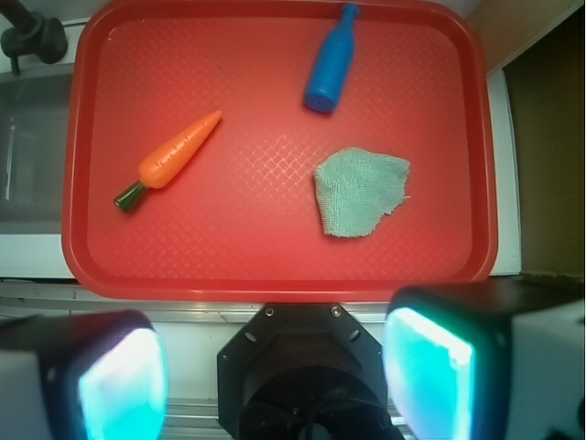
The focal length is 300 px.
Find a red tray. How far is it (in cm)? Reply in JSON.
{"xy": [274, 266], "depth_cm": 27.9}
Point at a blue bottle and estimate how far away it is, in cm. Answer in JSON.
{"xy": [330, 59], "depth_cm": 27.5}
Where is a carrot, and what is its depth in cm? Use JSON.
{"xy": [179, 151], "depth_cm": 26.7}
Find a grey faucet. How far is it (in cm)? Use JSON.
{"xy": [32, 37], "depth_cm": 25.9}
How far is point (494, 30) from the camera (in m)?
0.27
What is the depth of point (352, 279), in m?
0.28
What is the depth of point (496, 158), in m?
0.29
